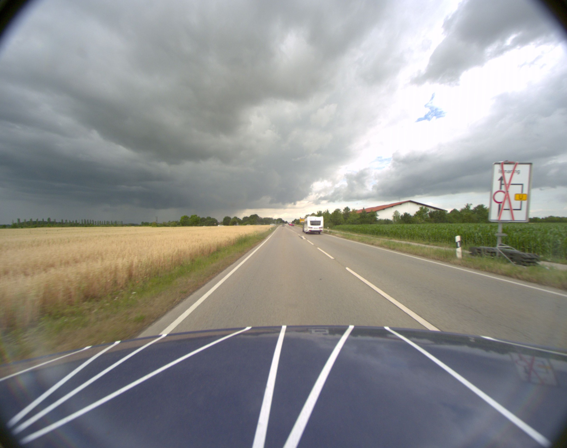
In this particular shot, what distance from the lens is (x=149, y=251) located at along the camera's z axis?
23.9 feet

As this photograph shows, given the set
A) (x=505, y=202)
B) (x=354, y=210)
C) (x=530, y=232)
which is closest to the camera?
(x=505, y=202)

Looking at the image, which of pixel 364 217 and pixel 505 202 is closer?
pixel 505 202

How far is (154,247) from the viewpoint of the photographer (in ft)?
28.6

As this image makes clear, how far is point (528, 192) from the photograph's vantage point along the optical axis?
21.9 feet

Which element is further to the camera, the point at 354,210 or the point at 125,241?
the point at 354,210

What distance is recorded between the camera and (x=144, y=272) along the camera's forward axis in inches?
218

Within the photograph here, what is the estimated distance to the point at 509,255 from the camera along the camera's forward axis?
10.7m

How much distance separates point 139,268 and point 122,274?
0.62 meters

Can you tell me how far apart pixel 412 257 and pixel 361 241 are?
281 inches

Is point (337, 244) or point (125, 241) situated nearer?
point (125, 241)

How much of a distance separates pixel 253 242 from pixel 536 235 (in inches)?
699

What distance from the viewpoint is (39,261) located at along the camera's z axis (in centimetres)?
508

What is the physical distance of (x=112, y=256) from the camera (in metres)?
6.40

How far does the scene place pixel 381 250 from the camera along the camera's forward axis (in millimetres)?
12457

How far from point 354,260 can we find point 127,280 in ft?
26.7

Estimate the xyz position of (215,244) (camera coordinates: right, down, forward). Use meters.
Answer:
(-3.93, 1.04, 11.28)

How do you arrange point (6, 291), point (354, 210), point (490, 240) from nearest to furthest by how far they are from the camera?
point (6, 291) → point (490, 240) → point (354, 210)

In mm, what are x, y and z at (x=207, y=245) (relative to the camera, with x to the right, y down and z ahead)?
(-4029, 998, 10459)

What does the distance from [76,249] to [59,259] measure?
74.7 inches

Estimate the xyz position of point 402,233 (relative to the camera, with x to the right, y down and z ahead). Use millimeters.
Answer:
(13291, 827, 22455)

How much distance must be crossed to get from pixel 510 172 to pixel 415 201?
77.2m

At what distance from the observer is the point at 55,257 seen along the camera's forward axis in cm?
560
